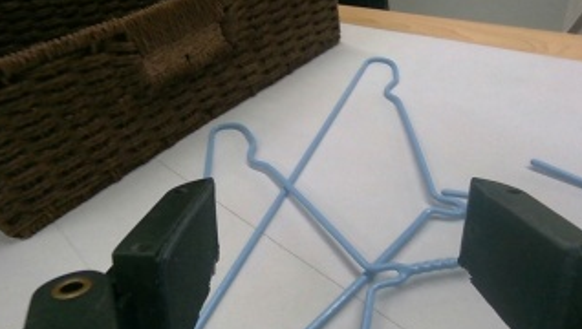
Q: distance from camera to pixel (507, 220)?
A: 3 inches
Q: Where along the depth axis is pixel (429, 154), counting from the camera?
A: 11 inches
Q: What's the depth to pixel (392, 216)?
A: 10 inches
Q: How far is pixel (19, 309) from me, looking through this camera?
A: 10 inches
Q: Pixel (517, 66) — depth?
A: 14 inches
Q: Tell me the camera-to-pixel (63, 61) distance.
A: 11 inches
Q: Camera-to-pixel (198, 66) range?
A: 14 inches
